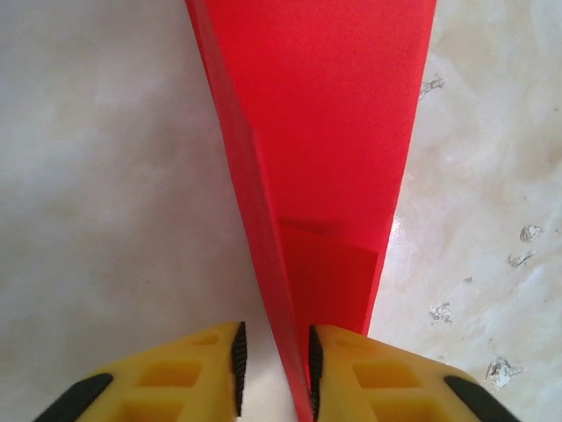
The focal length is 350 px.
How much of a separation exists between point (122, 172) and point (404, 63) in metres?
0.09

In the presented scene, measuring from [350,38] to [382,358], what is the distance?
0.276ft

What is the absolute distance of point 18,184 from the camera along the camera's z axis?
0.287 feet

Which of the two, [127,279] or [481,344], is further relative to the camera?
[481,344]

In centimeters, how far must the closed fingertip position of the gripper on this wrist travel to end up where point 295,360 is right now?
1.8

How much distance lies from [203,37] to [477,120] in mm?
94

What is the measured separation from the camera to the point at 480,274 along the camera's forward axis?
12.7 centimetres

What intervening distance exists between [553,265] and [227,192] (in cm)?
13.2

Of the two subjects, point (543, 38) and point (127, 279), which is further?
point (543, 38)

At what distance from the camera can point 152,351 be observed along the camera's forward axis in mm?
73

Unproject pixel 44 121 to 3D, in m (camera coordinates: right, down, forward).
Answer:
(-0.059, -0.023, 0.087)

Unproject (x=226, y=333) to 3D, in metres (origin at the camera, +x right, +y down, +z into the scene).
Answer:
(-0.011, 0.028, 0.082)

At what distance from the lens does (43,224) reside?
0.09 metres

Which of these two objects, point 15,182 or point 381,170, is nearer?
point 15,182

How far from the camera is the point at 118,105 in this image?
0.298 feet

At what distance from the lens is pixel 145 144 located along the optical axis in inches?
3.69

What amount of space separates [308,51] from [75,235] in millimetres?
81

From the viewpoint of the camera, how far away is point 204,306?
0.340 ft

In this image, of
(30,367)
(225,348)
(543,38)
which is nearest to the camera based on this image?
(225,348)

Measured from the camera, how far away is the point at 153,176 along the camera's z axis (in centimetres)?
9.5

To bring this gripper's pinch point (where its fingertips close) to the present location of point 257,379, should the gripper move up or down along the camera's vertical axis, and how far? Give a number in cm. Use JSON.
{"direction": "down", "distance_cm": 1.9}

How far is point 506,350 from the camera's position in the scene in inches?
5.32

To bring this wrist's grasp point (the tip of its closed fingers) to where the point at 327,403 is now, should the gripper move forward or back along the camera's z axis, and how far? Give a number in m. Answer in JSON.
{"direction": "back", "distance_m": 0.026}

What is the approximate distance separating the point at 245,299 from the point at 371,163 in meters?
0.06

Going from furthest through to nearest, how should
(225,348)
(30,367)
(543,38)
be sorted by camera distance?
(543,38), (30,367), (225,348)

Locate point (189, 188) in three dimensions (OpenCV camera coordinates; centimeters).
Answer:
(-2.4, -0.7, 9.8)

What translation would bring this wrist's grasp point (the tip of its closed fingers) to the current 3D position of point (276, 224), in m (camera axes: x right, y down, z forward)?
(-0.001, -0.031, 0.008)
